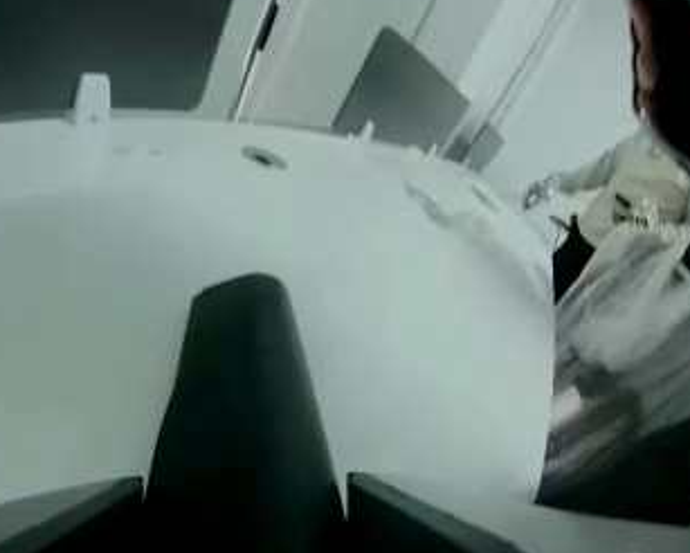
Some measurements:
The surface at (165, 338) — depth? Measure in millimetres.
179 millimetres

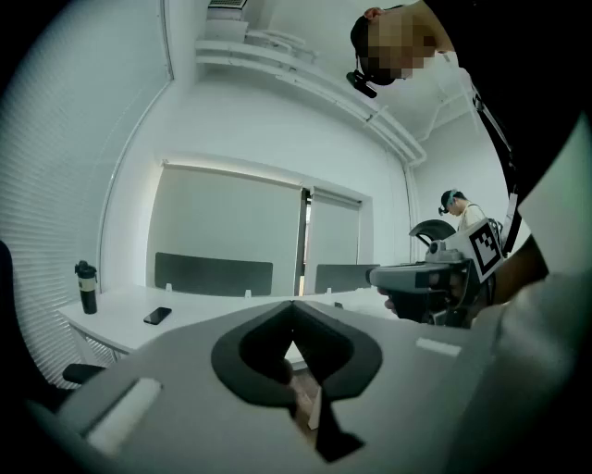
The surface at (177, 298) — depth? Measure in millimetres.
637 millimetres

